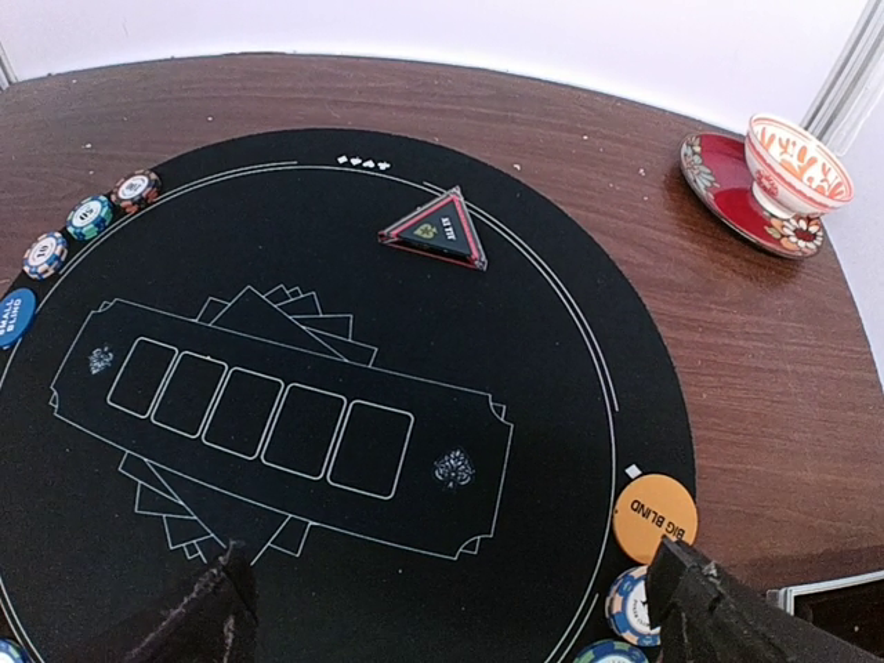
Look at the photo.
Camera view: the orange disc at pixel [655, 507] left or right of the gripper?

The orange disc at pixel [655, 507] lies to the gripper's right.

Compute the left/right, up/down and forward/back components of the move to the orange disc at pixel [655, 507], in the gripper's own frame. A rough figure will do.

The hand-frame displacement from the fingertips to the orange disc at pixel [655, 507] is 0.10 m right, 0.08 m down and 0.09 m forward.

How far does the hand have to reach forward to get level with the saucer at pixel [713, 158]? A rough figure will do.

The forward distance from the fingertips along the gripper's axis to the saucer at pixel [713, 158] is 0.35 m.

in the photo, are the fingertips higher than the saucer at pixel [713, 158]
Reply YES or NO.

NO.

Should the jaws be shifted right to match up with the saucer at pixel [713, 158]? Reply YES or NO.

YES

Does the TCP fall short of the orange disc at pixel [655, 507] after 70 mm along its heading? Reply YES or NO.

YES

